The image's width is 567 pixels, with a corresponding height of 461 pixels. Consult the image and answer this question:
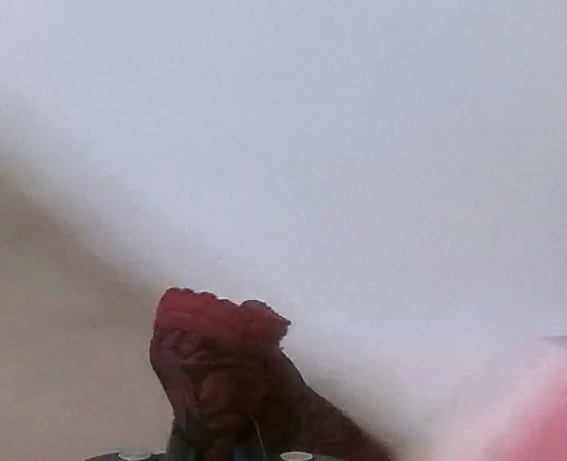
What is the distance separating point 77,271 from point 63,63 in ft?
0.39

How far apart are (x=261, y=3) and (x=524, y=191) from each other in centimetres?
20.3

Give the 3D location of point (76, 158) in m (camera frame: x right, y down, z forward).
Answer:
(-0.114, -0.042, 0.315)

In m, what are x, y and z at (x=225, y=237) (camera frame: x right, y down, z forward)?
(-0.033, 0.004, 0.339)

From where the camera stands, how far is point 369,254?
1.173 ft

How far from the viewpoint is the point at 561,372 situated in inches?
12.42

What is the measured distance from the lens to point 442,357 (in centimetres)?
38.1

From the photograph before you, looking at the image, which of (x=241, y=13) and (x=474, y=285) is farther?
(x=474, y=285)

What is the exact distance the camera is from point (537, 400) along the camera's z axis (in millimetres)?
312

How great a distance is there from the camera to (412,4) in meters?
0.34

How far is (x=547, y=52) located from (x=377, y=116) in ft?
0.44

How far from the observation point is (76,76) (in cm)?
30.9

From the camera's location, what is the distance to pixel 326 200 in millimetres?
347

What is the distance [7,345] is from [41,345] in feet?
0.07

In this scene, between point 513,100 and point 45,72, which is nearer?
point 45,72

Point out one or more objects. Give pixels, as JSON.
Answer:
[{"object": "maroon cloth", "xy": [226, 371]}]

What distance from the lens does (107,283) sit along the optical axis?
1.074 ft

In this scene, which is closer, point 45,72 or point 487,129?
point 45,72
